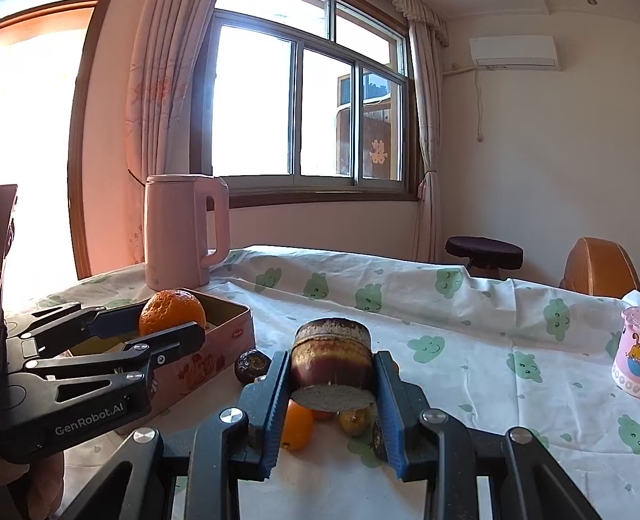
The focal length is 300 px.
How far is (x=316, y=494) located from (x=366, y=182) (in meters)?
2.039

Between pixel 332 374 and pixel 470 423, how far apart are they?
188 millimetres

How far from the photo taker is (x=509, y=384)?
0.240 meters

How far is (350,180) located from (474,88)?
4.978 feet

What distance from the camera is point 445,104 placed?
2.268 metres

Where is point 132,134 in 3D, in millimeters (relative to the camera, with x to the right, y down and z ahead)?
(-710, -488, 888)

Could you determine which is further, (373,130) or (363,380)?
(373,130)

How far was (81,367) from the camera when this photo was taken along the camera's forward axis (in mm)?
95

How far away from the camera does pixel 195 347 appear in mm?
158

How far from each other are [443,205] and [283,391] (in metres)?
2.683

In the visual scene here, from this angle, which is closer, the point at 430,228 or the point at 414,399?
the point at 414,399

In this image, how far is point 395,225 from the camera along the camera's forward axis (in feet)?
7.308

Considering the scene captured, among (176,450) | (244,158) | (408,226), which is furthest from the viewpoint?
(408,226)

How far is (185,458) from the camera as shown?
5.9cm

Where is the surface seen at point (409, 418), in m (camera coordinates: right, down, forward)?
(0.024, 0.043, 0.070)

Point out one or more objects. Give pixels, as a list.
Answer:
- window [306,109]

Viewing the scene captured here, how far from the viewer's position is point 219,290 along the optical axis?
50.4 centimetres

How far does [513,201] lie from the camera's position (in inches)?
79.69
